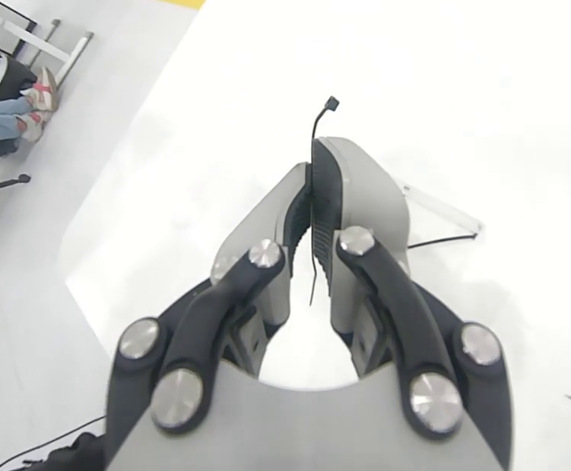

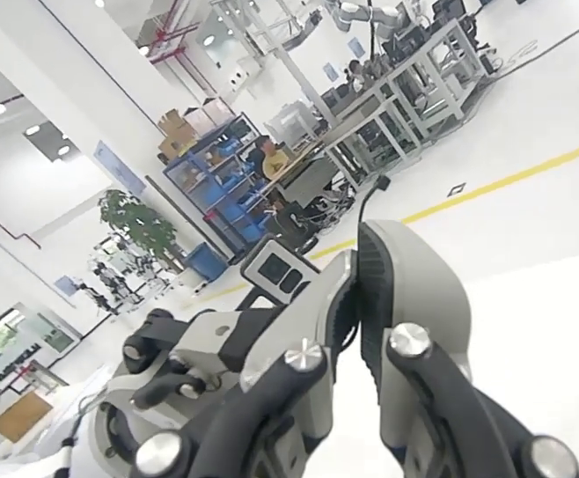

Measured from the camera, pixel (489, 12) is 211.9 in away.
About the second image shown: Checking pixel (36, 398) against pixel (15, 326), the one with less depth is pixel (36, 398).
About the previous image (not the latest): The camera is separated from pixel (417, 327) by 2.8 in.
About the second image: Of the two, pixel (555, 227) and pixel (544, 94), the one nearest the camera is pixel (555, 227).
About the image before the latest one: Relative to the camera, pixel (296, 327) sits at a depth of 11.9 in.
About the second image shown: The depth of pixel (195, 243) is 213.1 in.
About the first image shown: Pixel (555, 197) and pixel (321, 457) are 9.4 in apart.
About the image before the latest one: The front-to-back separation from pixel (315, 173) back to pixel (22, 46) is 96.5 in.
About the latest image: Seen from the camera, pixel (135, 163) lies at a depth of 194.5 in.
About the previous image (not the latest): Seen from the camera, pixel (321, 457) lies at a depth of 2.4 in.
